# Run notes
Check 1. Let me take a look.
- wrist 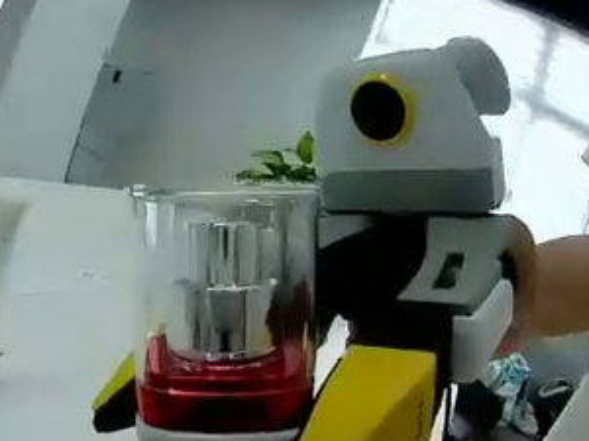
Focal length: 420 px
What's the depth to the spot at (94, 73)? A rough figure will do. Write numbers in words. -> two hundred fifty-five centimetres
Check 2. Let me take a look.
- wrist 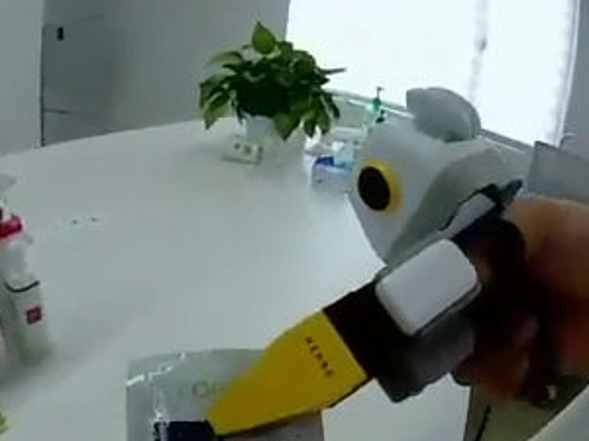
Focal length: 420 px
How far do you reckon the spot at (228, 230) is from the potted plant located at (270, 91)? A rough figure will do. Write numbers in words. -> fifty-two centimetres
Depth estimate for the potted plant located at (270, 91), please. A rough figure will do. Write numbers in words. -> one hundred five centimetres
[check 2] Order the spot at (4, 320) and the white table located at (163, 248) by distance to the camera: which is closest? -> the spot at (4, 320)
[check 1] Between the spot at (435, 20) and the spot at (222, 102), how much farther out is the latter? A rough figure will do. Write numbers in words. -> forty-eight centimetres
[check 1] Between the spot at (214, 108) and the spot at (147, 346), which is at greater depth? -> the spot at (214, 108)
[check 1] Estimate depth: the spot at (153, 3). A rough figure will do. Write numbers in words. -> three hundred twenty-eight centimetres
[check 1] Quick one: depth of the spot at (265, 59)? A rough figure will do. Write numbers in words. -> two hundred eighty-five centimetres
